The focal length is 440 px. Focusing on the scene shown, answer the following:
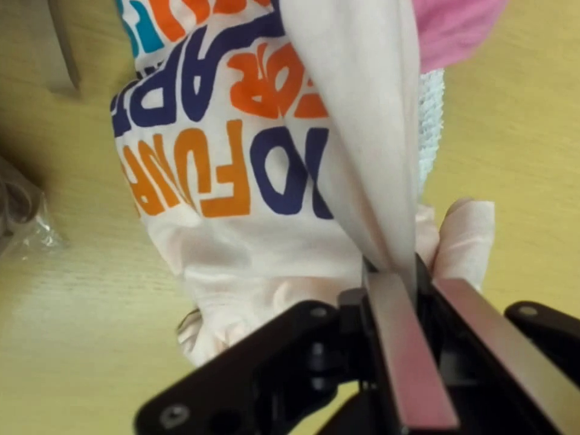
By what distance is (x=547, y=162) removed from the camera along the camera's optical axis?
31.9cm

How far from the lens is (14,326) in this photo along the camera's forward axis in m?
0.312

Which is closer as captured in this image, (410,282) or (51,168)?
(410,282)

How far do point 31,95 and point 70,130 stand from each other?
0.026m

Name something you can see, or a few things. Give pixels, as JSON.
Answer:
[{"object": "white cloth", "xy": [432, 124]}]

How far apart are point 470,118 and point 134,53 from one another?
0.216m

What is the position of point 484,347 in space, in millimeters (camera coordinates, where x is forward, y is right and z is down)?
(97, 44, 29)

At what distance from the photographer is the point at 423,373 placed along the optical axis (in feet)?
0.283

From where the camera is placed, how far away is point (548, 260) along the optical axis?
0.355m

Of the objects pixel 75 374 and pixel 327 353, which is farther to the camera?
pixel 75 374

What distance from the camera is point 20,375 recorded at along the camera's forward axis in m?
0.327

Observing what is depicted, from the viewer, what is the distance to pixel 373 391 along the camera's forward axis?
9.3 cm

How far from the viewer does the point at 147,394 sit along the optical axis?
0.349 m

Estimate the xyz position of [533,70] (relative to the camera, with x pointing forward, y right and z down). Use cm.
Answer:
(29.1, 16.4, -9.9)

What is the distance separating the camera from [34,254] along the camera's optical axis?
0.961ft

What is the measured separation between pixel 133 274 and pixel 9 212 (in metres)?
0.090

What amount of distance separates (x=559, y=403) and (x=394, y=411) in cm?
2.9

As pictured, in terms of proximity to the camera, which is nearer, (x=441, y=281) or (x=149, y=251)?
(x=441, y=281)
